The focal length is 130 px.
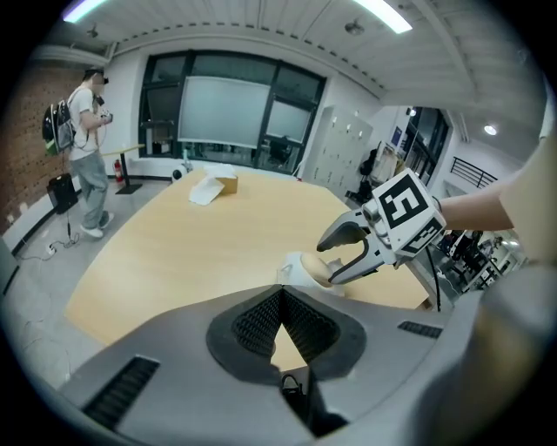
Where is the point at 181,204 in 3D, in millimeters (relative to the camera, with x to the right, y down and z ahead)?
(-334, -58, 382)

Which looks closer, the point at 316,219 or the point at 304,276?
the point at 304,276

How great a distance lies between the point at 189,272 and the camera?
0.218m

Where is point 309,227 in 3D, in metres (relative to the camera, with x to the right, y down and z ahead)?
(0.105, 0.023, 0.466)

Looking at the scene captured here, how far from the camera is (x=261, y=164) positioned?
2597mm

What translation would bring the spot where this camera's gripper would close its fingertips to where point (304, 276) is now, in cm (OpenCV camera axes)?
(3.0, 3.5, 8.9)

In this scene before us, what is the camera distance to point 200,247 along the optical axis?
27.4cm

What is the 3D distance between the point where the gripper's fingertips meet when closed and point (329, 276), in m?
0.127

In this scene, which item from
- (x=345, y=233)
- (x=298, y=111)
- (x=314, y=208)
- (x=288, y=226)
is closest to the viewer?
(x=345, y=233)

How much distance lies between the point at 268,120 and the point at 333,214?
240.0 centimetres

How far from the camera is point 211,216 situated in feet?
1.235

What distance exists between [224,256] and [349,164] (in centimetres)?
252.0

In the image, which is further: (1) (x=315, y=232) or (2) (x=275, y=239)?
(1) (x=315, y=232)

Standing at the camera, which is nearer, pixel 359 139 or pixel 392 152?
pixel 359 139

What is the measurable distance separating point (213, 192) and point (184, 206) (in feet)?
0.382

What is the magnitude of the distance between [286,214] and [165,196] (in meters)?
0.467

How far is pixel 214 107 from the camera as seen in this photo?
1.767 meters

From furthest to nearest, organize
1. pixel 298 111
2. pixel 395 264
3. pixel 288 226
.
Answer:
pixel 298 111
pixel 288 226
pixel 395 264

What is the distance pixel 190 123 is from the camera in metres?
1.818

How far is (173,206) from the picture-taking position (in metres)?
0.362

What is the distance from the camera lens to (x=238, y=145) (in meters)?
2.267

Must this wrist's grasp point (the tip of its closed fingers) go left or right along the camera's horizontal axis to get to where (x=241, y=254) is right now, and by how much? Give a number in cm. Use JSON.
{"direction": "left", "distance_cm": 9.8}

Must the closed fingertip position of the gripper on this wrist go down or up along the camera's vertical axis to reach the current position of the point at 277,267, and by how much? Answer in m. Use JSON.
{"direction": "down", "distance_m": 0.053}

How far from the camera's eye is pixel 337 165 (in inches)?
81.95

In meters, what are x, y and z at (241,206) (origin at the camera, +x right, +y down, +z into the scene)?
(-0.143, -0.057, 0.470)

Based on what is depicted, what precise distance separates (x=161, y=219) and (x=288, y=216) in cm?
41.8

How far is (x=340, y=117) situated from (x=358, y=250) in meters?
2.175
